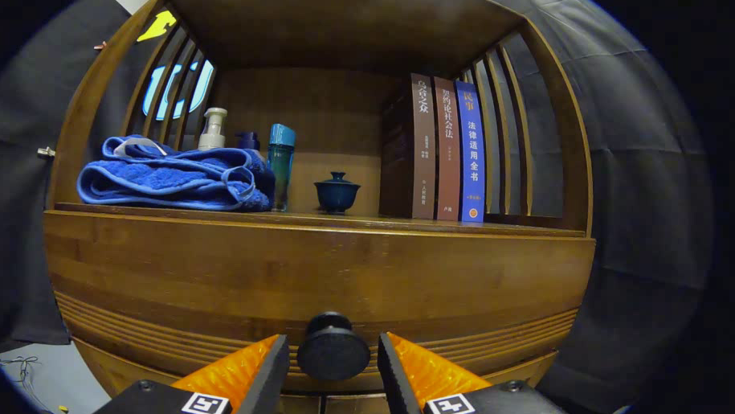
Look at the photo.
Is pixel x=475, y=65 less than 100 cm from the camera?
yes
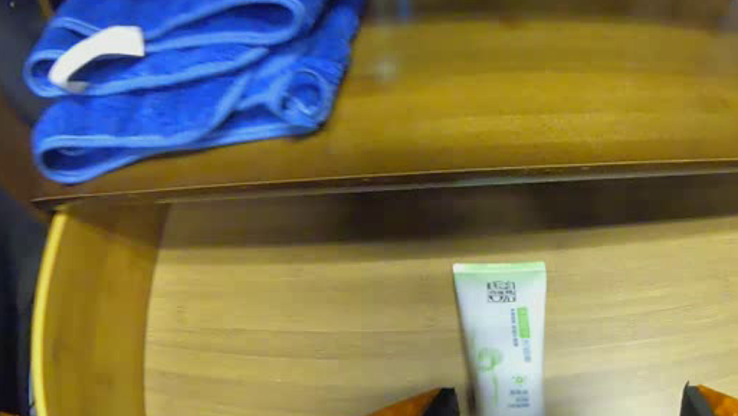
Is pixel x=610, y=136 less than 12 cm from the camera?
no
